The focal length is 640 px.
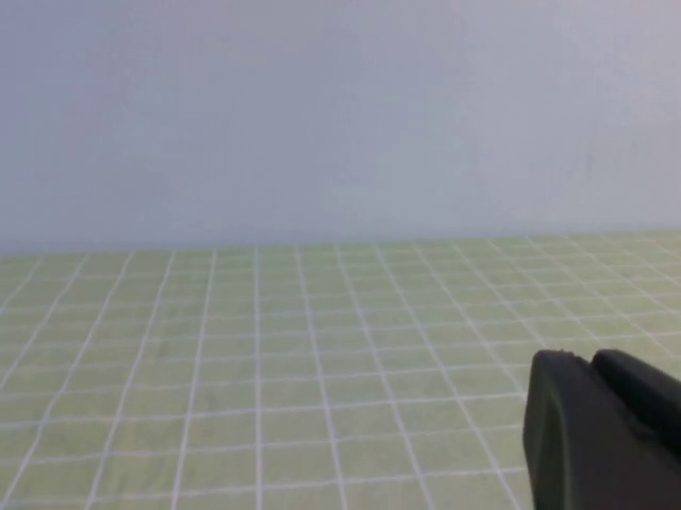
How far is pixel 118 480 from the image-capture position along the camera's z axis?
15.59 inches

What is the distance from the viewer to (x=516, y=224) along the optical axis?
0.821 m

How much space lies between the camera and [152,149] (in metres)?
0.732

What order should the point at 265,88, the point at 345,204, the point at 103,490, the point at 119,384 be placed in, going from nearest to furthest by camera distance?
the point at 103,490 < the point at 119,384 < the point at 265,88 < the point at 345,204

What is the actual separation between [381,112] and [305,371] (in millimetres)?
357

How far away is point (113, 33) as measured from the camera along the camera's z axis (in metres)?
0.678

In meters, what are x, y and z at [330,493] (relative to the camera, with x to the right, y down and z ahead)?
(-0.004, 0.137, 0.385)

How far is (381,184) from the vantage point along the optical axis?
781 millimetres

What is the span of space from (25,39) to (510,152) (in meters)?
0.553

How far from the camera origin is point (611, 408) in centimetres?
8.9

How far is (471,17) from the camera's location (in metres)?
0.714

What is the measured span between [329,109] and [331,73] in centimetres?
4.0

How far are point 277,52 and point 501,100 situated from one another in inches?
10.46

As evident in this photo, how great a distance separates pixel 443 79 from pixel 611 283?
0.292 meters

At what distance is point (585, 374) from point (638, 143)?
2.582ft

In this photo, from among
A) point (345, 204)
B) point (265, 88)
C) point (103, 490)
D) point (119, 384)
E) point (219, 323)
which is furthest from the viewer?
point (345, 204)

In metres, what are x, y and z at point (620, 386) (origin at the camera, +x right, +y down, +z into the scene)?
(0.042, 0.018, 0.096)

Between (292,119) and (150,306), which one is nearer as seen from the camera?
(150,306)

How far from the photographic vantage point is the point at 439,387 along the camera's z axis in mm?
494

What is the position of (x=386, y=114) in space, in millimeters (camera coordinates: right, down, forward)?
(58, -174, 746)

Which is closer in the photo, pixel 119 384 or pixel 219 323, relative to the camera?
pixel 119 384

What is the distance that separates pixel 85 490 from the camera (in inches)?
15.27

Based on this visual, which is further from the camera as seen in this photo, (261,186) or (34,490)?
(261,186)
